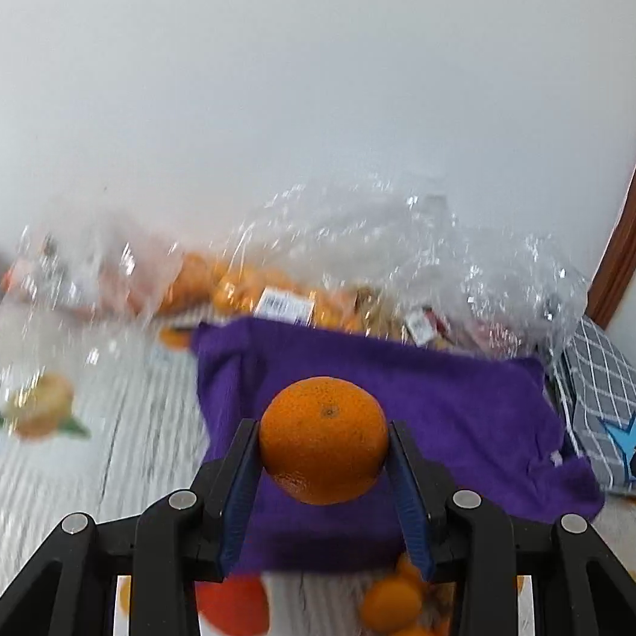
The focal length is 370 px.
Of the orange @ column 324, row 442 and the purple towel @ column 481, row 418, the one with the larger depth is the purple towel.
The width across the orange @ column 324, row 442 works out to 3.9cm.
